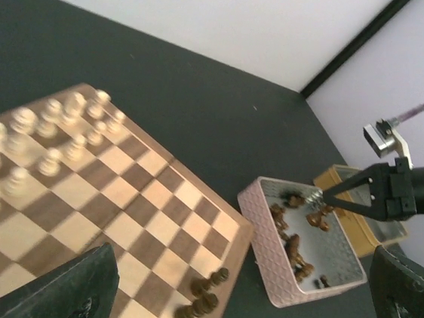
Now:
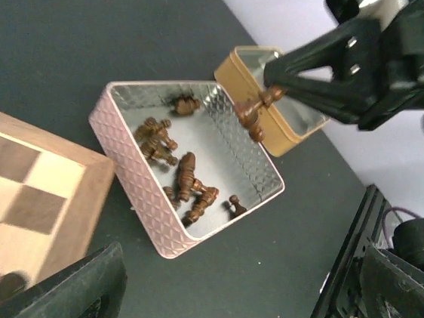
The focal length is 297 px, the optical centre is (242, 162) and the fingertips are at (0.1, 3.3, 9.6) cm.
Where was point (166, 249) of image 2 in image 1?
[276, 297]
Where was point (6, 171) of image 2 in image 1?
[205, 217]
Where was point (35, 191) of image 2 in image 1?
[216, 232]
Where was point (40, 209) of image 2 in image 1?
[217, 243]
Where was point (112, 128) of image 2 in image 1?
[255, 205]
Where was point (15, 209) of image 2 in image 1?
[207, 239]
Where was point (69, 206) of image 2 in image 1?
[231, 247]
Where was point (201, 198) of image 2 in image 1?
[301, 269]
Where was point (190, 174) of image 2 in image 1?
[295, 249]
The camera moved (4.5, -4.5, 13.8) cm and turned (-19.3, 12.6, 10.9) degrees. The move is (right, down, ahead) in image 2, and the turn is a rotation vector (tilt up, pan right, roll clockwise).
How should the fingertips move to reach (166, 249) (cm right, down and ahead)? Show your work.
Match in image 1: (276, 297)
Lens distortion: small
With the camera's turn undone = (276, 297) rotated by (19.3, -12.6, -10.9) degrees = (224, 186)
Disparity in y = 186 - 249 = -63 px
Pixels from centre = 186 - 162 = 24 px
Depth = (focal length · move down - pixels from centre · move ahead) / disparity = (297 · (-4.5) - 24 · 13.8) / (-63) = (-1336.5 - 331.2) / (-63) = -1667.7 / (-63) = 26.5 cm
Right of the camera = (x - centre x) · depth / focal length = (166 - 242) · 26.5 / 297 = -6.8 cm
Down from the camera = (y - centre y) · depth / focal length = (249 - 162) · 26.5 / 297 = 7.8 cm
Offset = (right, down, depth) - fingertips = (-6.8, 7.8, 26.5) - (0.1, 3.3, 9.6) = (-6.9, 4.5, 16.9) cm
Would the fingertips close on that exact spot? no
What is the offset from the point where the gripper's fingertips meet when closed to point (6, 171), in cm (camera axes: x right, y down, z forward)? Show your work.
Match in image 1: (205, 217)
Lens distortion: small
With the camera's turn undone = (205, 217) rotated by (19.3, -12.6, -10.9) degrees = (138, 129)
Disparity in x = 138 - 6 = 132 px
Pixels from centre = 138 - 242 = -104 px
Depth = (focal length · move right - pixels from centre · move ahead) / disparity = (297 · 4.5 - (-104) · 13.8) / 132 = (1336.5 - (-1435.2)) / 132 = 2771.7 / 132 = 21.0 cm
Right of the camera ≈ -17.0 cm
Down from the camera ≈ 0.7 cm
Offset = (right, down, depth) - fingertips = (-17.0, 0.7, 21.0) - (0.1, 3.3, 9.6) = (-17.1, -2.6, 11.4) cm
Would the fingertips close on that exact spot? no
